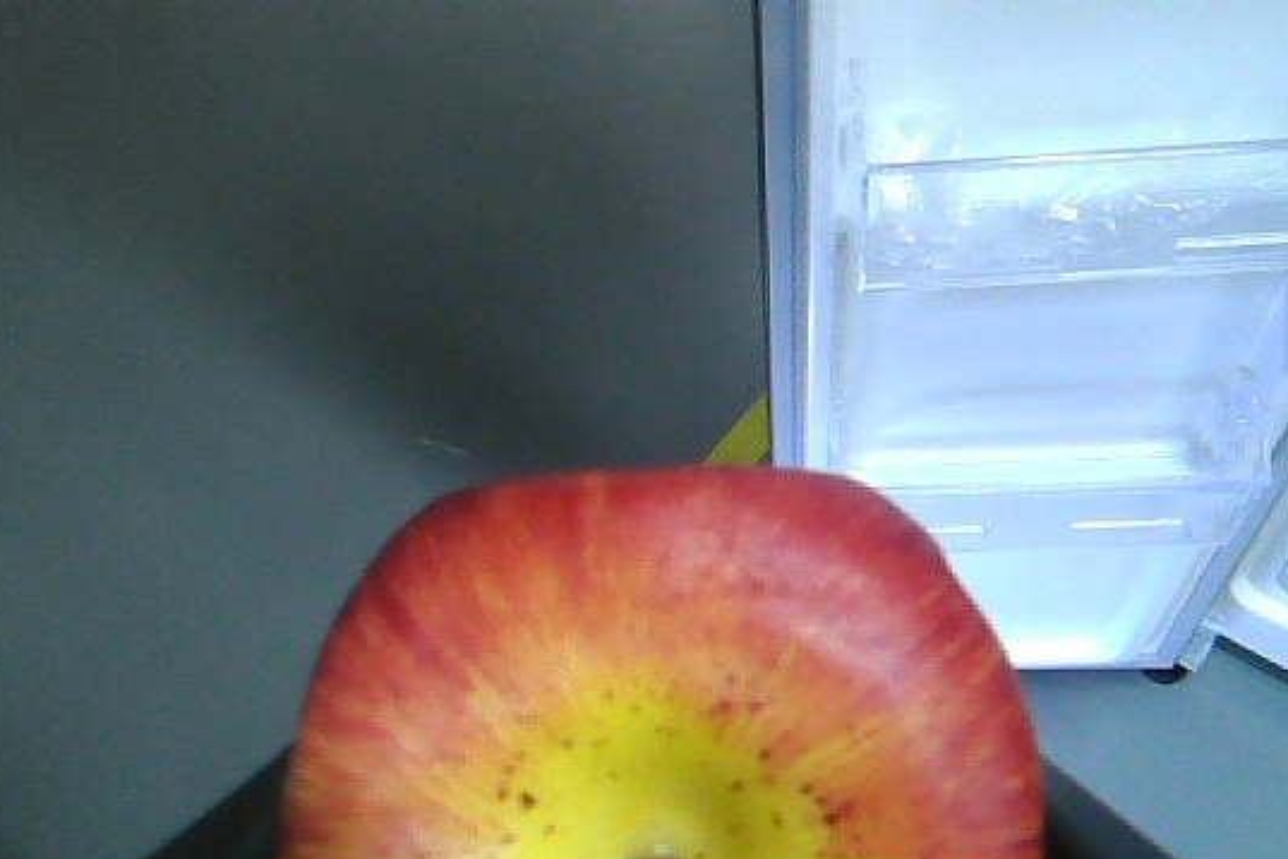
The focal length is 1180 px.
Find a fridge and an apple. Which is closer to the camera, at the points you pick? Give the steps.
Fridge: pixel (1102, 262), depth ~ 61.0 cm
Apple: pixel (660, 838), depth ~ 10.0 cm
Comparison: 10.0 < 61.0
Closer to the camera: apple
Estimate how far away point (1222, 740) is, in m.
1.169
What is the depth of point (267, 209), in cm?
173.8
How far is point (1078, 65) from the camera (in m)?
0.592
